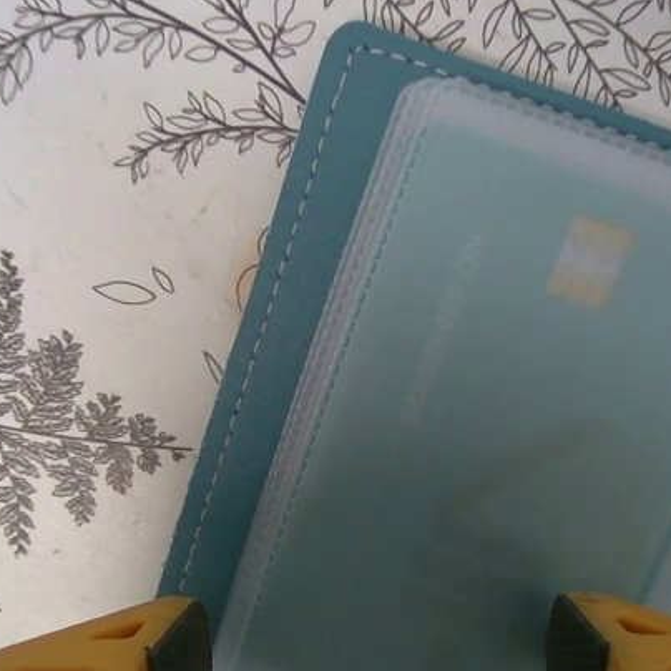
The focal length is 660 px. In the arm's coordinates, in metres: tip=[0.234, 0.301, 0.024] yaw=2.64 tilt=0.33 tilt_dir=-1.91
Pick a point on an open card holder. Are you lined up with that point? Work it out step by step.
Open card holder: pixel (509, 376)
Going straight down, the gripper lands at: (381, 614)
Error right in the picture ≈ 0.018 m
Error up in the picture ≈ 0.035 m
Picture right, in the arm's axes = (cos(yaw), sin(yaw)) = (cos(2.64), sin(2.64)) = (-0.877, 0.481)
Picture up, in the arm's axes = (-sin(yaw), cos(yaw)) = (-0.481, -0.877)
Move = error right × picture right + error up × picture up = 0.018 × (-0.877, 0.481) + 0.035 × (-0.481, -0.877) = (-0.033, -0.022) m
New position = tip + move = (0.234, 0.301) + (-0.033, -0.022) = (0.201, 0.279) m
Distance to move = √((-0.033)² + (-0.022)²) = 0.040 m
Lined up (within 0.02 m)? 0.040 ≥ 0.02, so no
